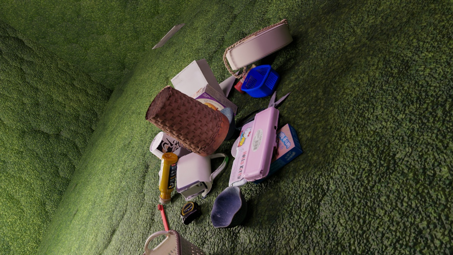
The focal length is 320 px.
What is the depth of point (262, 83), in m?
1.00
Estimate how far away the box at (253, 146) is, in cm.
83.5
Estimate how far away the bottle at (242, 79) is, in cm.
113.3
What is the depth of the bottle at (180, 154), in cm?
116.8
